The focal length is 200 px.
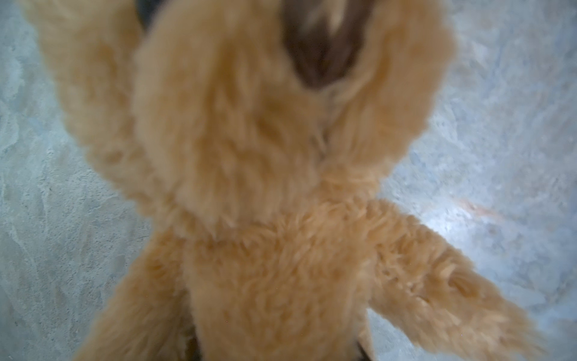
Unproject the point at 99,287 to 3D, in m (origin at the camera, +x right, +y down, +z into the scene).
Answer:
(-0.167, 0.083, 0.187)

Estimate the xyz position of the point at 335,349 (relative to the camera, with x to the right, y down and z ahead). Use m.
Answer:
(0.017, 0.044, 0.060)

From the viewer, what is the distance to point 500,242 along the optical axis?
13.4 centimetres

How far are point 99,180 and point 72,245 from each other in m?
0.07

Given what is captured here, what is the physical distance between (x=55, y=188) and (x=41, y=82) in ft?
0.30

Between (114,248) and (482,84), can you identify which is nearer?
(482,84)

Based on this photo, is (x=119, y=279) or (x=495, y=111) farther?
(x=119, y=279)

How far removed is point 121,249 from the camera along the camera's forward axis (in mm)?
181

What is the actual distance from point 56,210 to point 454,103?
1.118ft

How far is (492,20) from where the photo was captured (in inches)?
5.05

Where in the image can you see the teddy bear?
[265, 187]

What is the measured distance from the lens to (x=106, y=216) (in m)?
0.18

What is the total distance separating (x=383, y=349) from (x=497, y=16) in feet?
0.72

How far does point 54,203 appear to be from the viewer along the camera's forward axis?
7.50 inches

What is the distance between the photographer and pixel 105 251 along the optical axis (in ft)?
0.60

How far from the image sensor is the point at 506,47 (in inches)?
5.03

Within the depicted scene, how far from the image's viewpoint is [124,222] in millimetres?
179
